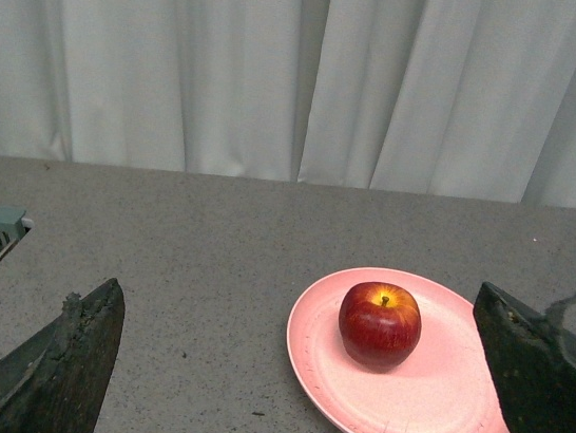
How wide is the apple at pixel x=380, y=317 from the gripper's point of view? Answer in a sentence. A gripper closing on the apple at pixel x=380, y=317 needs an opening of about 7.5 centimeters.
